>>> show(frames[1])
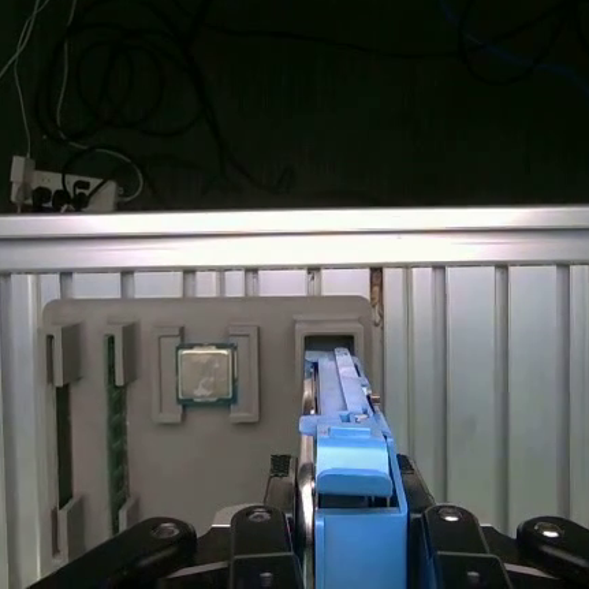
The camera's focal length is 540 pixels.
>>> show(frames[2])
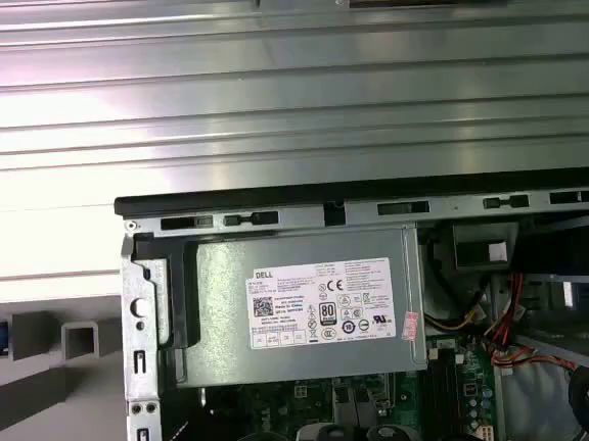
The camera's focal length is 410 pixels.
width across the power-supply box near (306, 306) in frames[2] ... 7.6 centimeters.
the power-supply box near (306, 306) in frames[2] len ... 11.9 centimeters.
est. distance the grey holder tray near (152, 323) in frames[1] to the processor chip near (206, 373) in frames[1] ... 4.7 centimeters.
